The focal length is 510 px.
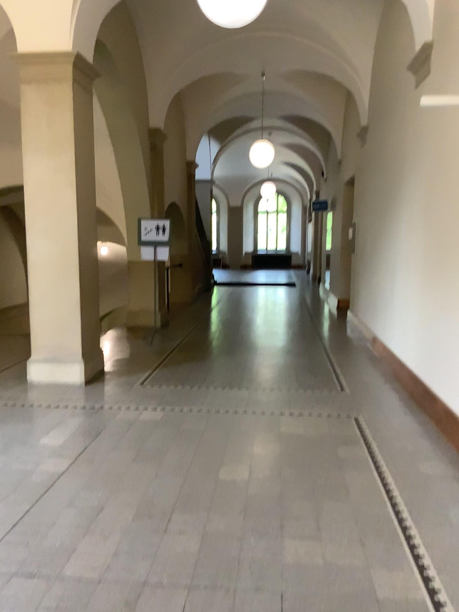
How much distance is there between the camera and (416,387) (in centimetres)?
463

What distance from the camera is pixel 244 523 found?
111 inches

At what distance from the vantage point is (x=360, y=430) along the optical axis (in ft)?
14.1

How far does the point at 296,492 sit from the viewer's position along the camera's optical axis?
10.5 feet

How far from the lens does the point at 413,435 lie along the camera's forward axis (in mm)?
4152

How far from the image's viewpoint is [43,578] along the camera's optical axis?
2.34 metres

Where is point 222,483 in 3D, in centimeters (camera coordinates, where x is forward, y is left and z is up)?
(332, 4, -120)

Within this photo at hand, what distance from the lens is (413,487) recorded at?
10.8ft

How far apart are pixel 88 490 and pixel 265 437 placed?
150 cm

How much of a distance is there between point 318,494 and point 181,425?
1.54m

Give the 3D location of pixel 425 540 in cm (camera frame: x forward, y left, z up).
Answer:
(269, -104, -128)

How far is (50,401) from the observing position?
16.1 ft

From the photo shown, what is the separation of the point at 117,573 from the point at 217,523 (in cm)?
64

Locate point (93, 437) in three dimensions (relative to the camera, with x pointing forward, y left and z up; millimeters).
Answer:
(4078, 1084, -1108)

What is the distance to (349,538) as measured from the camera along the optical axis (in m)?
2.70
